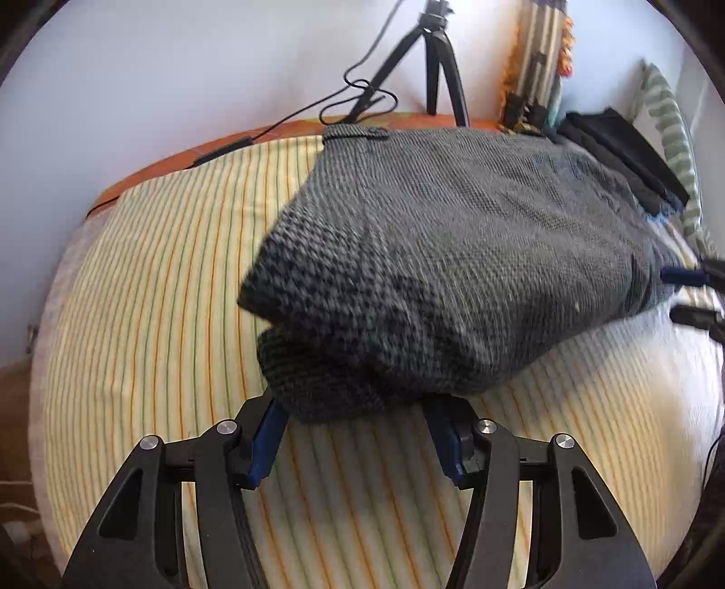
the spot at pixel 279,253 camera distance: 68 mm
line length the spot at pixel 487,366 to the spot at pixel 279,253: 68 mm
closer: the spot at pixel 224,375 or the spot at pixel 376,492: the spot at pixel 376,492
